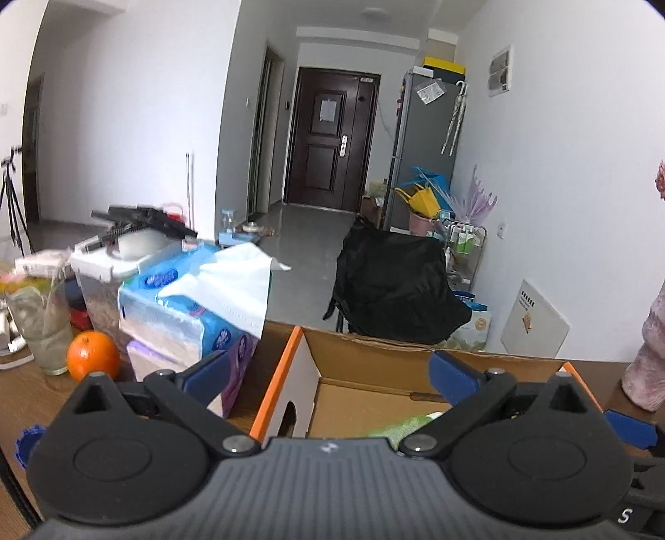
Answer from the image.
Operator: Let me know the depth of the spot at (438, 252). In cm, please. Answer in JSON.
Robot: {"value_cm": 136}
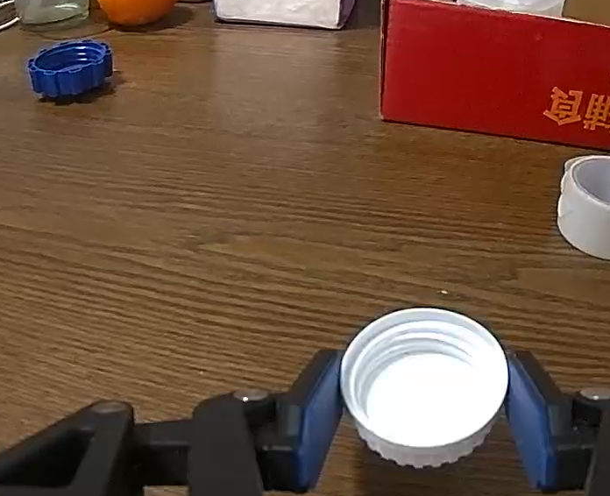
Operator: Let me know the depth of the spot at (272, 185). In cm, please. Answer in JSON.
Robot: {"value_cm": 30}
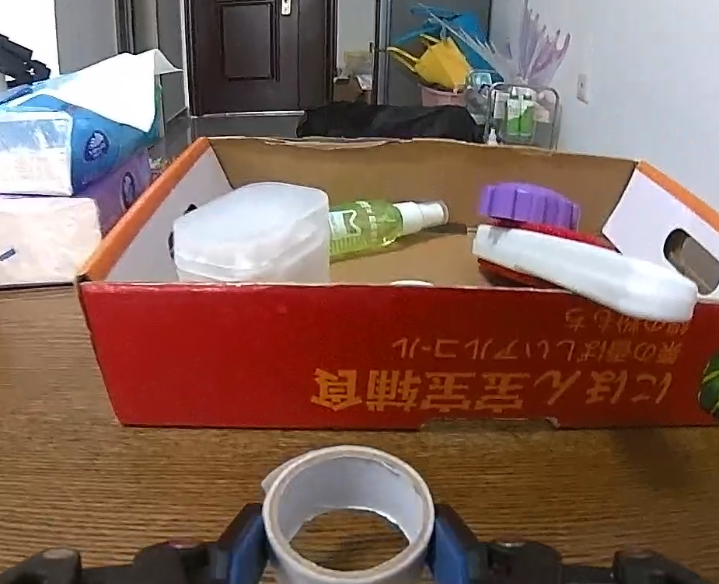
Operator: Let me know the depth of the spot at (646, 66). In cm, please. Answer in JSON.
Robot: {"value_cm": 129}
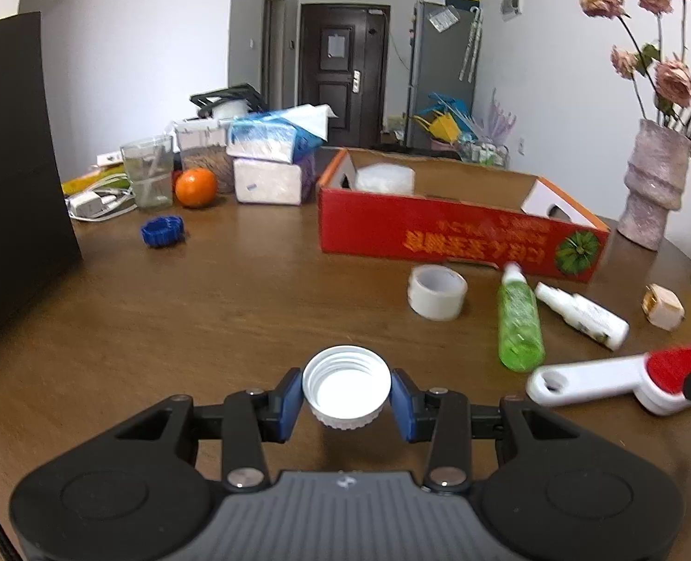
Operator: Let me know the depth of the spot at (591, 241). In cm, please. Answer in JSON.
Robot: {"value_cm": 31}
